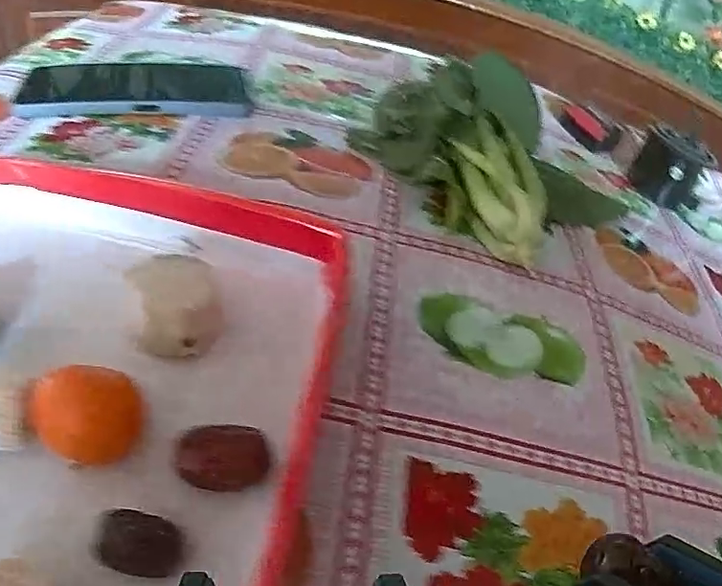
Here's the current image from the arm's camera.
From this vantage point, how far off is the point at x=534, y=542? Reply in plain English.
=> Close to 19.7 cm.
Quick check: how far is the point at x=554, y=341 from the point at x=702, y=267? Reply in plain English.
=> Looks like 22.7 cm.
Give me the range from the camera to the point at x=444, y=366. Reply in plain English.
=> Its depth is about 25.1 cm.
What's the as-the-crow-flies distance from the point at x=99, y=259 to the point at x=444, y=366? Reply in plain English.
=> 16.0 cm
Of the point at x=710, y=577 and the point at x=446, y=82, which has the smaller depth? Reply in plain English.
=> It looks like the point at x=710, y=577 is nearer.
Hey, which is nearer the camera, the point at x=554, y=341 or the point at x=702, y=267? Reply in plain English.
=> The point at x=554, y=341 is closer to the camera.
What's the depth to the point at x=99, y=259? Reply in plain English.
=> About 24.8 cm.
